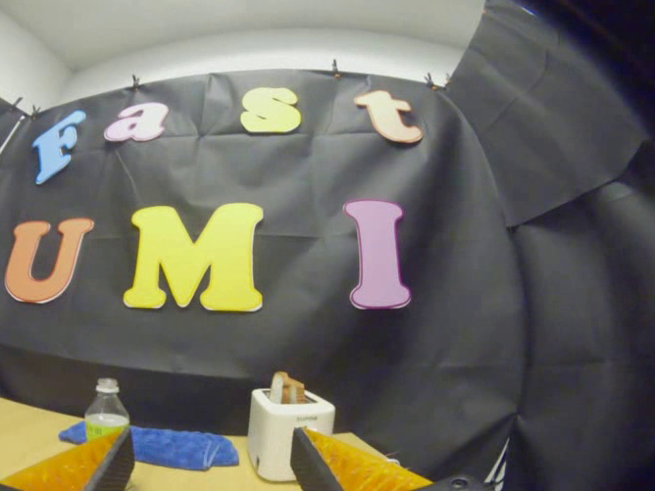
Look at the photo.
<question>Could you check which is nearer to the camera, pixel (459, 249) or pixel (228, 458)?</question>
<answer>pixel (228, 458)</answer>
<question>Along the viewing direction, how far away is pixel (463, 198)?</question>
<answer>about 0.909 metres</answer>
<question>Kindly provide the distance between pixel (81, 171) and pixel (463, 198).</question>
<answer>about 1.240 metres</answer>
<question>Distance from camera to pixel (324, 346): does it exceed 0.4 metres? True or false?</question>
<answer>true</answer>
